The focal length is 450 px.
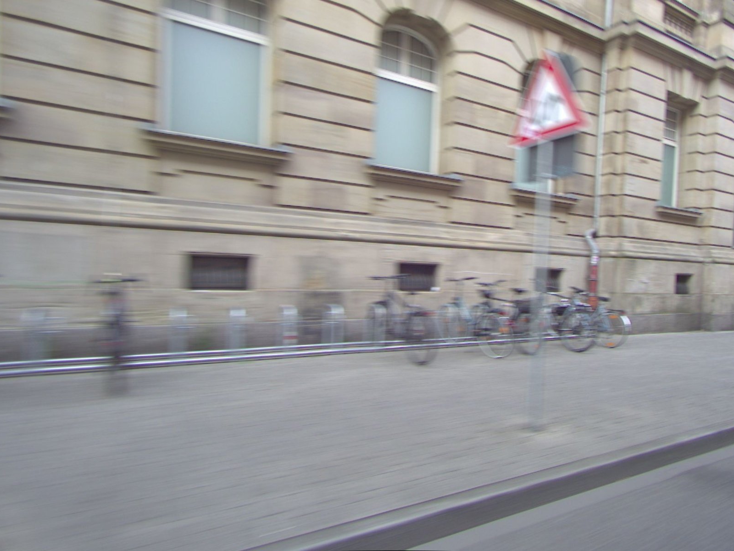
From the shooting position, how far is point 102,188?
614 centimetres

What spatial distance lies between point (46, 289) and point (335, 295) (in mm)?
3699

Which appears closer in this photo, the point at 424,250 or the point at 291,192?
the point at 291,192

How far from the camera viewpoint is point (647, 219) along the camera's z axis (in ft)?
34.6

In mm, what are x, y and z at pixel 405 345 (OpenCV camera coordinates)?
(550, 956, 6395)

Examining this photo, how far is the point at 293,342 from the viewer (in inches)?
275

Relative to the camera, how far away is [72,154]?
5987mm

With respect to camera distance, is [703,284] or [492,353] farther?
[703,284]

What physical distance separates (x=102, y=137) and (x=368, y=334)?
4435 millimetres

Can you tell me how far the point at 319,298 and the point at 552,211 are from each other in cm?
593

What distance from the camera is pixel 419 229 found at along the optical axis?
26.9 ft

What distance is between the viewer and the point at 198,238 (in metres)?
6.42

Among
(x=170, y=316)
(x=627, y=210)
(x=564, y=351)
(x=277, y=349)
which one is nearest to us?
(x=170, y=316)

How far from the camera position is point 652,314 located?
10275 millimetres

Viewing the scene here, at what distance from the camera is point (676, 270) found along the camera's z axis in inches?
421

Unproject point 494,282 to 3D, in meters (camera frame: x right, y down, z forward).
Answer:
(2.51, 0.12, 8.73)

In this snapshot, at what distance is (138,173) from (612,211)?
957 cm

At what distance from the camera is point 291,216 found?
715 centimetres

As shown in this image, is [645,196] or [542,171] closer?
[542,171]

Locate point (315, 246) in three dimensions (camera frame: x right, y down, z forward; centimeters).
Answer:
(-80, -43, 717)

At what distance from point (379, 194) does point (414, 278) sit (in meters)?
1.64

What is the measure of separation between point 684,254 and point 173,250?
11.6 metres

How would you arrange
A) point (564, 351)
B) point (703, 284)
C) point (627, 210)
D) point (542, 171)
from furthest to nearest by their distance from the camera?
point (703, 284) → point (627, 210) → point (564, 351) → point (542, 171)
